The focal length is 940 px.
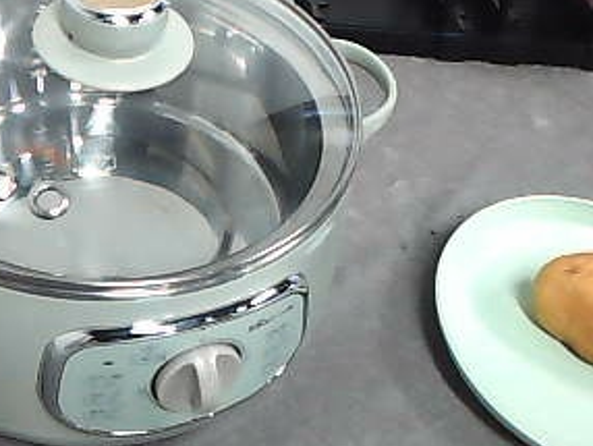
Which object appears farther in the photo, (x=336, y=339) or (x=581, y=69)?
(x=581, y=69)

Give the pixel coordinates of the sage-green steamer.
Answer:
(81, 187)

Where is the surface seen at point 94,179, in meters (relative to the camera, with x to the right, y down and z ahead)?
(-0.117, -0.025, 0.548)

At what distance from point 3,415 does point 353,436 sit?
0.18 meters

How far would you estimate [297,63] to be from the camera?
50.4 cm

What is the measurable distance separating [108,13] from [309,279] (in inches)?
5.77

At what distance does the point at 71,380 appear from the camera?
0.39 m

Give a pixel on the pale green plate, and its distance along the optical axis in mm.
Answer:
[506,345], 557 mm

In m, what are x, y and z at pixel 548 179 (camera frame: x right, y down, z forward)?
(0.181, -0.031, 0.669)

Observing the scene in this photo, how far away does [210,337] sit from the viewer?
0.39 m

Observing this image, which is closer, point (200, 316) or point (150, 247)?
point (200, 316)

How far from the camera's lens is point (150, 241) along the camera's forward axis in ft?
1.73

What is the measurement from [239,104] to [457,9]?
25.6cm

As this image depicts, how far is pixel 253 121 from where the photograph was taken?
55.0cm

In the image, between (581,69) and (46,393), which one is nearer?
(46,393)

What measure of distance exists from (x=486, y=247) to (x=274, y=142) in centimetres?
16.0

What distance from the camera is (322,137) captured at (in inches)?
18.48

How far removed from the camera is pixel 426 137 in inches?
26.66

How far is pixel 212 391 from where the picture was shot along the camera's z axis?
398mm
